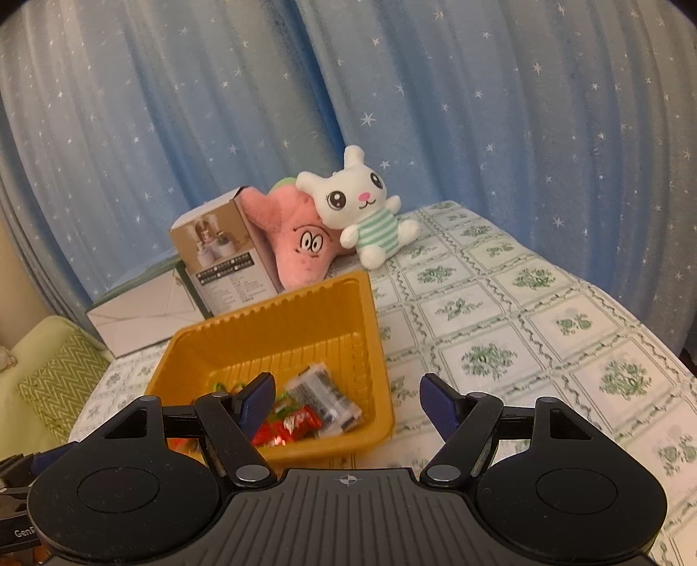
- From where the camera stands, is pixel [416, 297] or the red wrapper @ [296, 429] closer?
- the red wrapper @ [296, 429]
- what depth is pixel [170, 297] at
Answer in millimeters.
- roughly 518 millimeters
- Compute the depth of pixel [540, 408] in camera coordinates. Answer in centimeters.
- roughly 7.8 centimeters
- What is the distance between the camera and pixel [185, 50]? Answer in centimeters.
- roughly 55.2 centimeters
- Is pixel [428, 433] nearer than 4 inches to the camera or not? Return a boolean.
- false
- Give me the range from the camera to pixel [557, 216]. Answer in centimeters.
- roughly 66.4 centimeters
